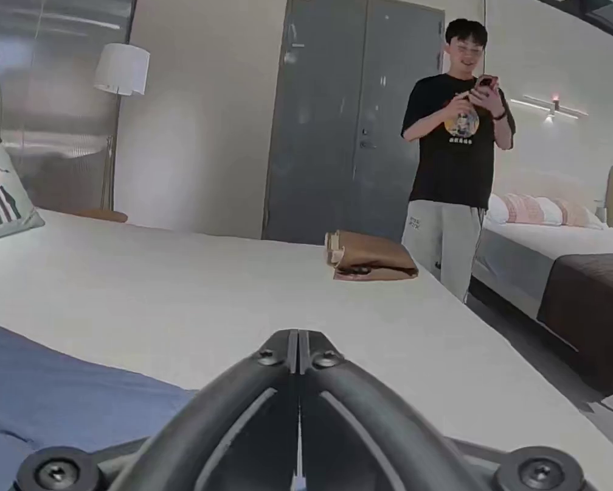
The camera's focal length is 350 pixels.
[request] Is it pixel (193, 365) or pixel (380, 141) that's farther from the camera?
[reply] Pixel (380, 141)
[request] I need to know which of pixel (507, 194) and pixel (46, 75) is farther from the camera.
[reply] Pixel (507, 194)
[request] Quick one: depth of pixel (466, 0)? No need to be exact. Write numbers in words.
[reply] Two hundred forty-seven centimetres
[request] What's the z-distance of pixel (173, 252) from the camera? No need to be exact. Write numbers in words.
[reply] One hundred seven centimetres
[request] I want to know how far pixel (520, 60) is from the camera. No need to be exact. Write numbers in words.
[reply] Two hundred sixty-four centimetres
[request] What is the direct line distance between pixel (520, 60) and pixel (466, 0)? No need to be exact. Write numbers in words.
[reply] Eighty centimetres
[request] How far off is pixel (380, 141) from pixel (193, 365)? No need to be exact. Write numbers in words.
[reply] Two hundred sixty-five centimetres
